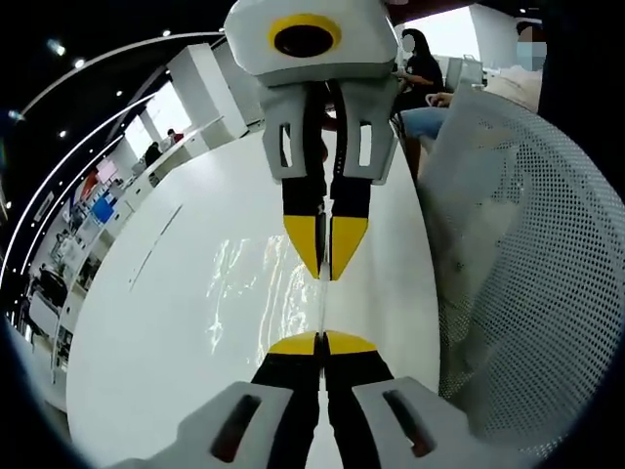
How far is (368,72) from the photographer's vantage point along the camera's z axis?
8.3cm

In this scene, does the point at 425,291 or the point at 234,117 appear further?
the point at 234,117

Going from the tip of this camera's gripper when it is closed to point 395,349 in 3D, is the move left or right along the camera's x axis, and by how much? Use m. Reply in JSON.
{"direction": "right", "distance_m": 0.071}

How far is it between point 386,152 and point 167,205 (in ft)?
2.402

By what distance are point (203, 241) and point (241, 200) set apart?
11.4cm

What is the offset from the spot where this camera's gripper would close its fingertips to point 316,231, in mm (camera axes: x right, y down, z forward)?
(2, -53, 12)

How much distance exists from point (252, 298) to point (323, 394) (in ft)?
0.460

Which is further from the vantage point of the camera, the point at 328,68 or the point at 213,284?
the point at 213,284

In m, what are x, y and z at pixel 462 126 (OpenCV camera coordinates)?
(0.169, -0.125, 0.170)

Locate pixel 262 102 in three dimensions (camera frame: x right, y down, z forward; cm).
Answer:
(-3.6, -8.6, 11.0)

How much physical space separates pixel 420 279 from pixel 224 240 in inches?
11.80

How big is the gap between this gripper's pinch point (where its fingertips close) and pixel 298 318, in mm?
84

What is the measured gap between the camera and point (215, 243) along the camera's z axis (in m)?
0.328

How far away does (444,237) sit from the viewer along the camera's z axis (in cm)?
20.4

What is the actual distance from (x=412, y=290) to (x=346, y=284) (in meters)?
0.069

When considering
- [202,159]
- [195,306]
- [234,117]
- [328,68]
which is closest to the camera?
[328,68]

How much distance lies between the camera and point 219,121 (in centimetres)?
334.7

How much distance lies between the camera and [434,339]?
14.2cm

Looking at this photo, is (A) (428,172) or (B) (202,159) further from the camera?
(B) (202,159)

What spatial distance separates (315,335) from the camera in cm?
10.4

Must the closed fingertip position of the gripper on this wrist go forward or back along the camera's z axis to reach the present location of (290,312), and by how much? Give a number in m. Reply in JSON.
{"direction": "forward", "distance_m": 0.082}

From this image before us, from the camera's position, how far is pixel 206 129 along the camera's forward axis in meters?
3.338

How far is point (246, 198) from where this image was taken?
0.396m

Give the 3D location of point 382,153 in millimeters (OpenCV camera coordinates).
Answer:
(38, -47, 110)

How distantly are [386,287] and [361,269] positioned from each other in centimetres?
3.5

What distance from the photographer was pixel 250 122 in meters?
4.429

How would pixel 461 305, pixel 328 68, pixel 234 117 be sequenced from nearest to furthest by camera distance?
pixel 328 68 → pixel 461 305 → pixel 234 117
